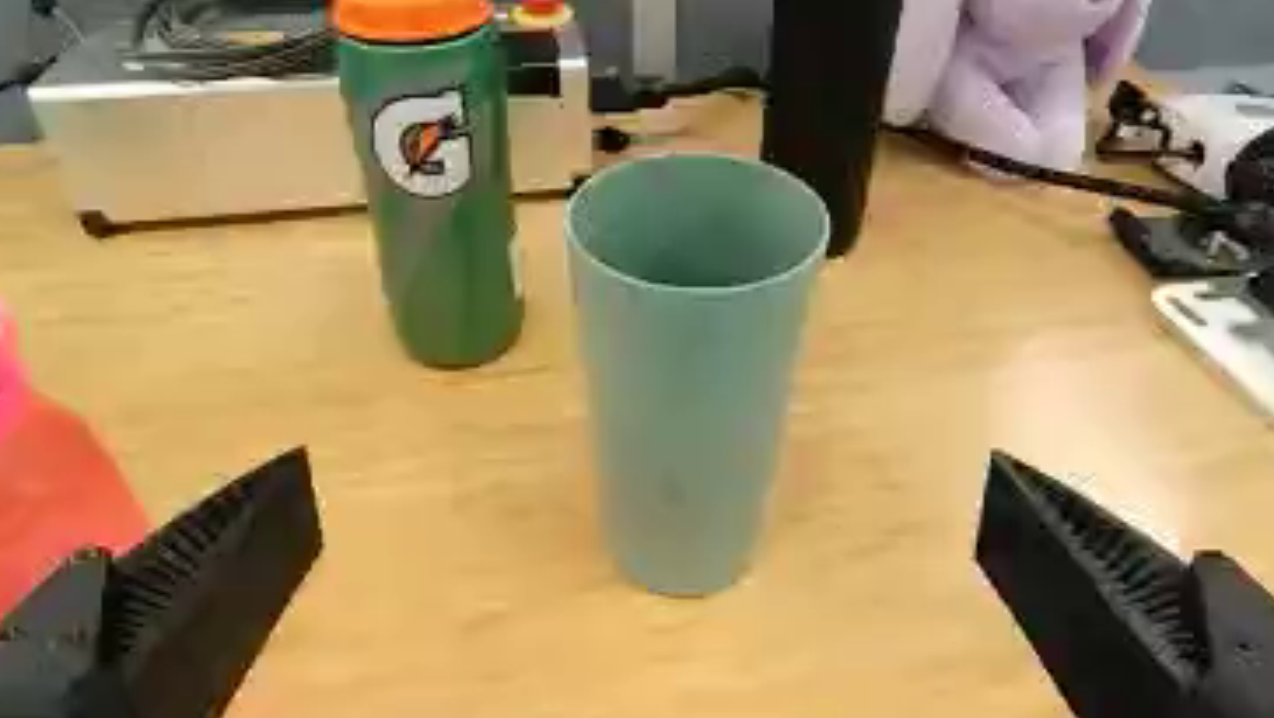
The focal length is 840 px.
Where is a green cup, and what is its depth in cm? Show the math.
Position in the image: (694, 250)
Endpoints: (698, 155), (698, 593)
Size in pixels = 593 - 155 = 438 px
Real size ≈ 17.6 cm
Depth = focal length * real size / size in pixels = 840 * 17.6 / 438 = 33.8 cm
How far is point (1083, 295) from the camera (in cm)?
52.0
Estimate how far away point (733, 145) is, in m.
0.68
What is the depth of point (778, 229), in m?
0.31
